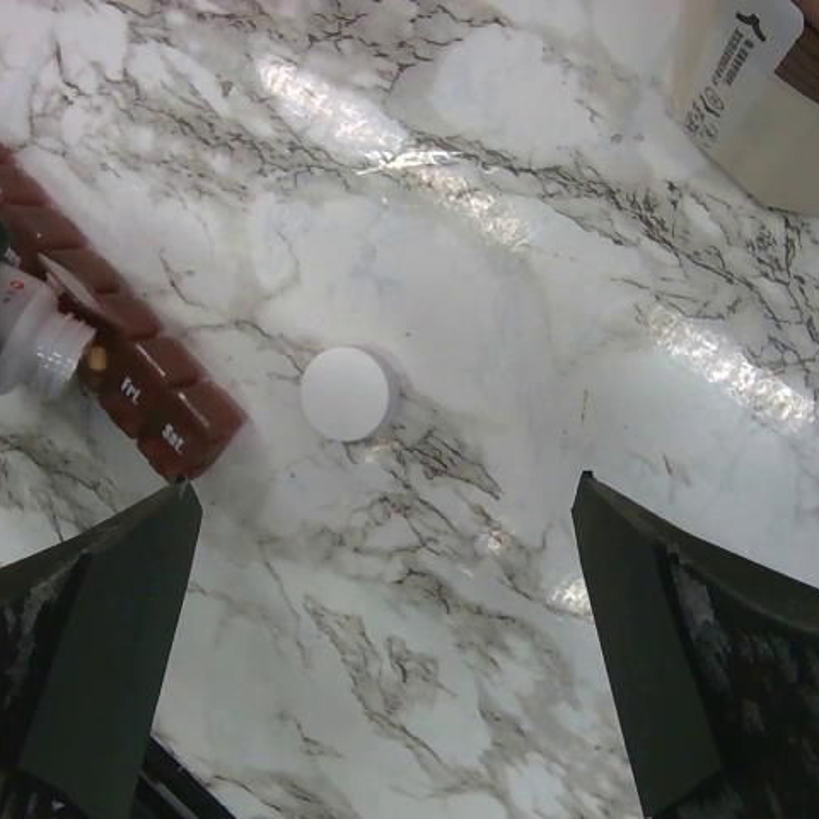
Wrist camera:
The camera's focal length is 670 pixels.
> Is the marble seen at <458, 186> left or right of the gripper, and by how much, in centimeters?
That's 2.6 centimeters to the right.
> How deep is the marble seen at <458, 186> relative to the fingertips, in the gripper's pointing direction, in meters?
Something like 0.155 meters.
